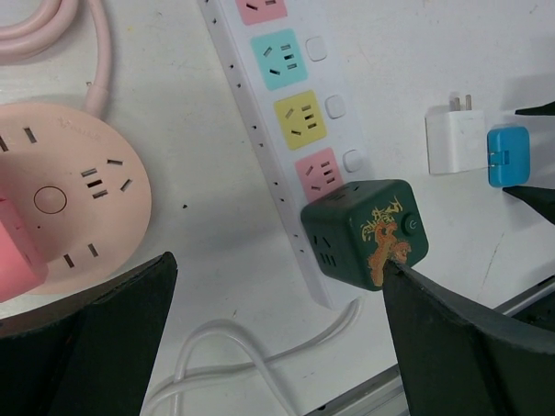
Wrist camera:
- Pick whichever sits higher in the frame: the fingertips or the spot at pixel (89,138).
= The spot at pixel (89,138).
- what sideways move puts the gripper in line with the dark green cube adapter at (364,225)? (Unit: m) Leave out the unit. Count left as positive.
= -0.047
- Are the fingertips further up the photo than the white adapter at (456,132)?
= No.
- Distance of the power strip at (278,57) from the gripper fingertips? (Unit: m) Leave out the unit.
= 0.156
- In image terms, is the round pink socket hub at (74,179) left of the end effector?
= Yes.
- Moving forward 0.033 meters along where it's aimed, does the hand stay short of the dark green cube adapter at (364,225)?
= Yes.
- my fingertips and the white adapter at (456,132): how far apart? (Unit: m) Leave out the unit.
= 0.255
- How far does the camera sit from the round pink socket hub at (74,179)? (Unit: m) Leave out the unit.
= 0.190
